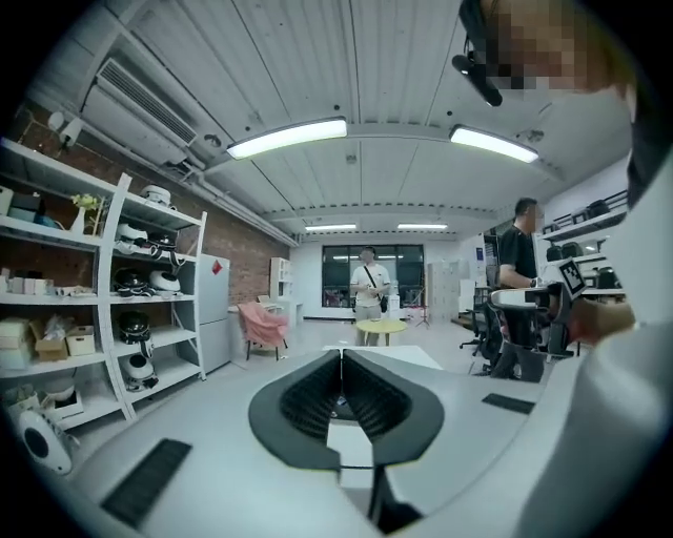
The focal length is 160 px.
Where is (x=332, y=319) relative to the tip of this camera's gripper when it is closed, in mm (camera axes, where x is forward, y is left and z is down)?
(5055, 223, 1603)

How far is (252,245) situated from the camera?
11.535 ft

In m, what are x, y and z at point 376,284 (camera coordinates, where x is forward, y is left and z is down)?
(2.170, -0.526, 0.191)

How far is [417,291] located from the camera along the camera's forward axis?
4955 millimetres

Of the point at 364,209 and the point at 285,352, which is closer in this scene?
the point at 285,352

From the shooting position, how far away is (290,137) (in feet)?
3.952

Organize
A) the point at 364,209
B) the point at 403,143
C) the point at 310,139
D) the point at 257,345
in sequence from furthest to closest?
the point at 364,209 > the point at 257,345 > the point at 403,143 > the point at 310,139

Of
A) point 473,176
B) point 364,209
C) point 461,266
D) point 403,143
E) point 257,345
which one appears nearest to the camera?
point 403,143

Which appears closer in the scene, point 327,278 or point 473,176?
point 473,176

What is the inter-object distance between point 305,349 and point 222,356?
147.4 cm

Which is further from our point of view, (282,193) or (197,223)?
(282,193)

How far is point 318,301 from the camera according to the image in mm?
5213

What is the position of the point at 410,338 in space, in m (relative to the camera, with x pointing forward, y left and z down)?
(3.218, -1.595, 1.532)

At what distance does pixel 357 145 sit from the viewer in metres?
1.735

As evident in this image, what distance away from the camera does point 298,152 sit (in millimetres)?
1848

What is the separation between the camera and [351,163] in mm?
2056

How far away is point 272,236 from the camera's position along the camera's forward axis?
4.411 metres

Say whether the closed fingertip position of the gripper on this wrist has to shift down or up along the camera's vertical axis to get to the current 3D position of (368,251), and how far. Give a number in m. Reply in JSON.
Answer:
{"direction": "up", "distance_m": 0.321}

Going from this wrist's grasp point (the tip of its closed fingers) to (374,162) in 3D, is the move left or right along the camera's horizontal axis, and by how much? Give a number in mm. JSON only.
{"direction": "right", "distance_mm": 515}

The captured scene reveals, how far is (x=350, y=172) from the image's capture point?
2.302 m

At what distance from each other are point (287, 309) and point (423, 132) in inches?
172.87

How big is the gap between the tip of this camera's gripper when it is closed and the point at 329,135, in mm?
1721

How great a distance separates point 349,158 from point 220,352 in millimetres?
3304

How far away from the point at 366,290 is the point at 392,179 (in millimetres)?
1921

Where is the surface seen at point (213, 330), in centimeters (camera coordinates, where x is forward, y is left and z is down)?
(172.6, 167.4, 80.3)

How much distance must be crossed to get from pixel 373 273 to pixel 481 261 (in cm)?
505.3

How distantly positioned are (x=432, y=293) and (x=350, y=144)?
4.506 meters
